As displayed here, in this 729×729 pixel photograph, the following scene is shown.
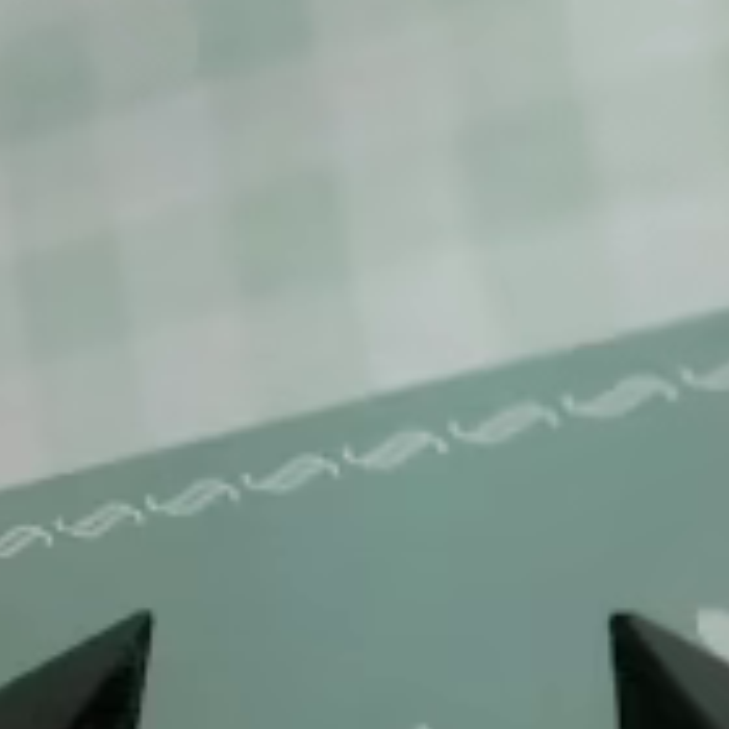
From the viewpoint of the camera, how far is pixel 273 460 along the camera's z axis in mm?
399

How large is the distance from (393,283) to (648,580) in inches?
4.91

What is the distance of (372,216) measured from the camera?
39.8 cm

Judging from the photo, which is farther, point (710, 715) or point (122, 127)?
point (122, 127)

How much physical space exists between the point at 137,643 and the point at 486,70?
0.263 m

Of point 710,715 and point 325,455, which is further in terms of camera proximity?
point 325,455

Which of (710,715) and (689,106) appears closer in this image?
(710,715)

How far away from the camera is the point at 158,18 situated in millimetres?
427

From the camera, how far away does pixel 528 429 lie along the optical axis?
37.4 centimetres

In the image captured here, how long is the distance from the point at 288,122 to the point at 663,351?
0.148m

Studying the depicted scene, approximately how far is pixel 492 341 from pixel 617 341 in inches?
1.55

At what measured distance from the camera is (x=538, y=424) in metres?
0.373

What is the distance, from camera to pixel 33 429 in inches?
16.82

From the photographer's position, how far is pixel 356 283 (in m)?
0.397

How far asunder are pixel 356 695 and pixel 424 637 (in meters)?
0.031

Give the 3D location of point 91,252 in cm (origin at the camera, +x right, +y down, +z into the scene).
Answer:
(-9.7, -4.0, 42.7)

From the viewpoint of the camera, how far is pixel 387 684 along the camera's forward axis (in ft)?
1.257

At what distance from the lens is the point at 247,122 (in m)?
0.415

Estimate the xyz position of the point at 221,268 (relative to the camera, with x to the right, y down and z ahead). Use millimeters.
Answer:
(-49, -33, 412)

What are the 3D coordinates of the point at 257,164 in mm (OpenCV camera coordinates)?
(-37, -69, 412)

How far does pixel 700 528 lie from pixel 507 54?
163mm
